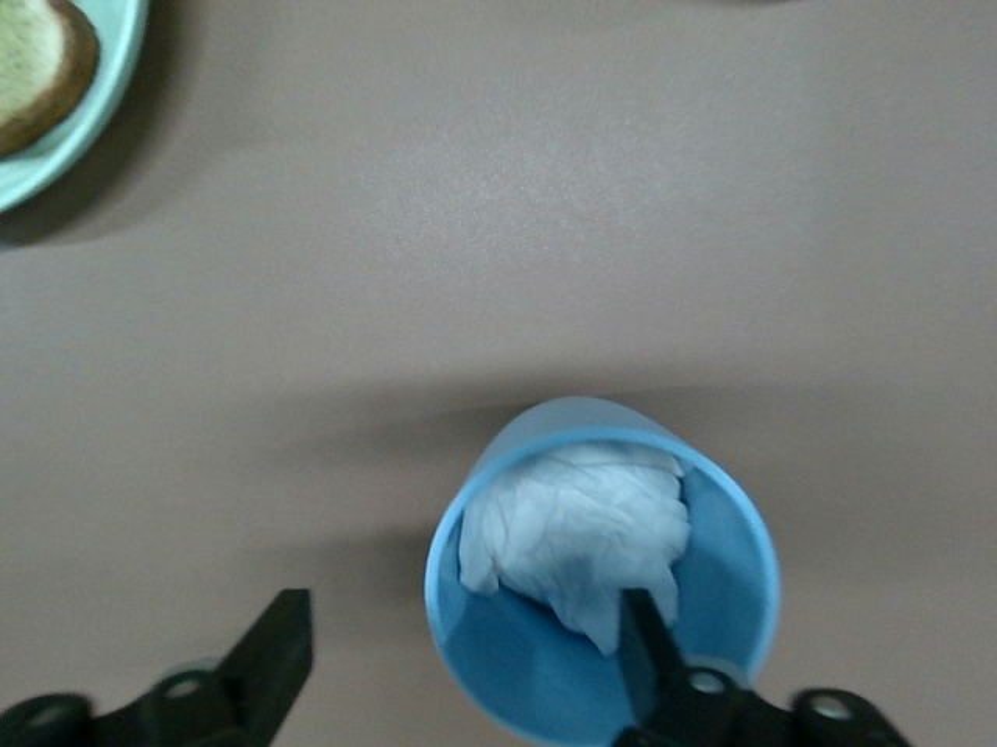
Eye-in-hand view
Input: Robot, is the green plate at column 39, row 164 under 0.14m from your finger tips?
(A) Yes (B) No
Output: (B) No
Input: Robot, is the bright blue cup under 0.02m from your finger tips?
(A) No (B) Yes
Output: (A) No
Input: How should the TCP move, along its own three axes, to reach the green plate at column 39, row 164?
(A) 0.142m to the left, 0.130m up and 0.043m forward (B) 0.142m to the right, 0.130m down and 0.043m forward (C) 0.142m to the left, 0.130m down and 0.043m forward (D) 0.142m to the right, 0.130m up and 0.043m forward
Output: (A) 0.142m to the left, 0.130m up and 0.043m forward
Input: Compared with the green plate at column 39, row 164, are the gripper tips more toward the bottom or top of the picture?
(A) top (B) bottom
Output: (B) bottom
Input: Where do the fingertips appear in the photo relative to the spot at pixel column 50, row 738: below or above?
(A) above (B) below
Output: (A) above
